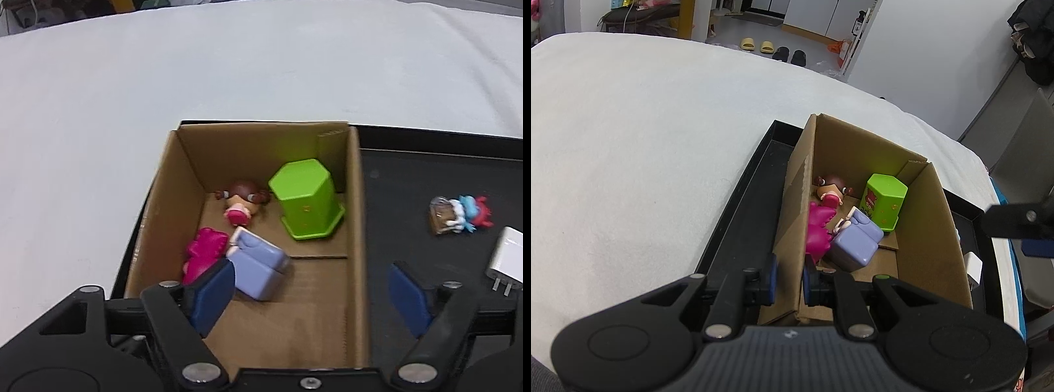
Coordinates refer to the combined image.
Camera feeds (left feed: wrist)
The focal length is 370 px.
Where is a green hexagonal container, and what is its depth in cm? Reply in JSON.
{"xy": [306, 198], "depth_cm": 29.2}
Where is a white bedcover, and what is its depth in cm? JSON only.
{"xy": [251, 60], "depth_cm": 49.1}
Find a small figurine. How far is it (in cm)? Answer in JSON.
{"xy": [461, 216], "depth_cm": 31.7}
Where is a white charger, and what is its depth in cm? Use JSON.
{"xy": [512, 255], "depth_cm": 29.2}
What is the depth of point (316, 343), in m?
0.28
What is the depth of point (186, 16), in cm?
57.8
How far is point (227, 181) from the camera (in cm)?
34.4
